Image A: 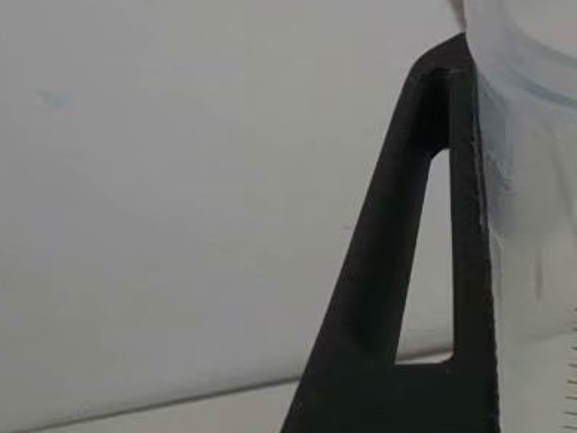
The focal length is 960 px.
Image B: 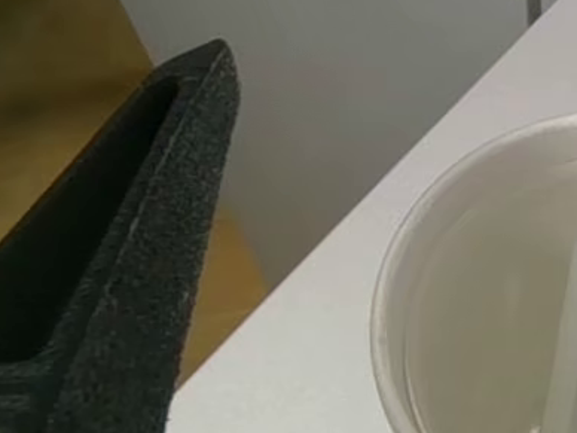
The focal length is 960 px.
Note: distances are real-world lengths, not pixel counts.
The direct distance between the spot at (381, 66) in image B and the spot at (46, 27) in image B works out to 115.2 cm.
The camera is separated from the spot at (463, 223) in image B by 18.7 cm.
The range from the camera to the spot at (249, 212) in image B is 94.7 cm.
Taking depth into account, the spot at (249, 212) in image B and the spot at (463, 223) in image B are 76.3 cm apart.
